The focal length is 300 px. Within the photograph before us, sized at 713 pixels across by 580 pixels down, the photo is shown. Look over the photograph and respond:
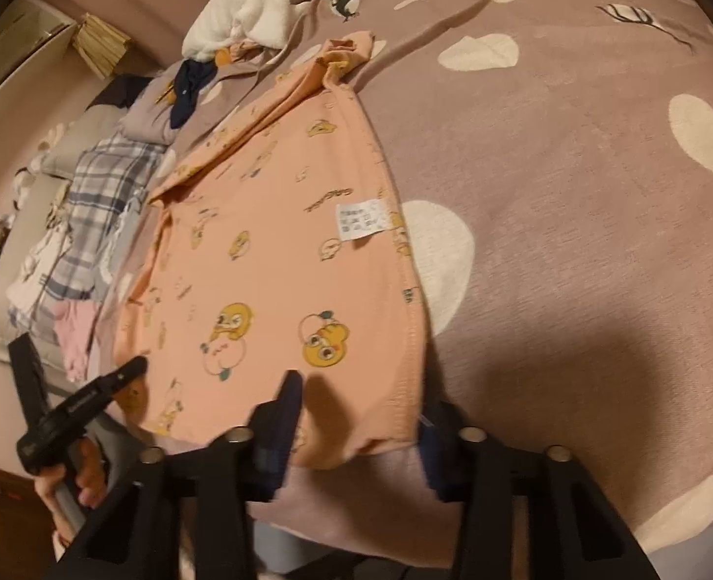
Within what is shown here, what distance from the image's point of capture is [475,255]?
4.34 inches

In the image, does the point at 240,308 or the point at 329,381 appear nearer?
the point at 329,381

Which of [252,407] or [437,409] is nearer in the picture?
[437,409]

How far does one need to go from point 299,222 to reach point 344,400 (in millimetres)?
106

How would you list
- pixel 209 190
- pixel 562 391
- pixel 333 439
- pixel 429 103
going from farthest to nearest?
pixel 209 190 > pixel 429 103 > pixel 333 439 > pixel 562 391

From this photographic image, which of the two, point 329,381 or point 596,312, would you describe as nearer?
point 596,312

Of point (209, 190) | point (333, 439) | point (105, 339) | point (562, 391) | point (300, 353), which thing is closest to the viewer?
point (562, 391)

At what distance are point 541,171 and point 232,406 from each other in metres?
0.188

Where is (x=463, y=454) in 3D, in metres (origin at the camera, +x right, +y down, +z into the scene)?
(0.029, 0.044, 0.069)

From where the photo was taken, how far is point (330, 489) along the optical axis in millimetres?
104

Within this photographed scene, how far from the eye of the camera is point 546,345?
3.30 inches

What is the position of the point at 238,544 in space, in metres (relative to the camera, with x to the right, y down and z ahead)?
(-0.022, 0.047, 0.038)

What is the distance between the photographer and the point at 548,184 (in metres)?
0.101

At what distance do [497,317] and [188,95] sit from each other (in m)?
0.878

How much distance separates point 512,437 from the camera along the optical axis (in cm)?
7.9

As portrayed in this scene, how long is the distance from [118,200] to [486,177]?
0.922m

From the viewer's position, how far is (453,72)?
162 mm

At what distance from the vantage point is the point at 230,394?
14.7 cm

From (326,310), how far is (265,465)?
0.258ft

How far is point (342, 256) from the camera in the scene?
14.2 centimetres

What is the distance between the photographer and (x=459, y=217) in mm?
120

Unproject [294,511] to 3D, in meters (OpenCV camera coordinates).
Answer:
(-0.029, 0.105, 0.114)

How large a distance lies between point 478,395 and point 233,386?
0.124 meters
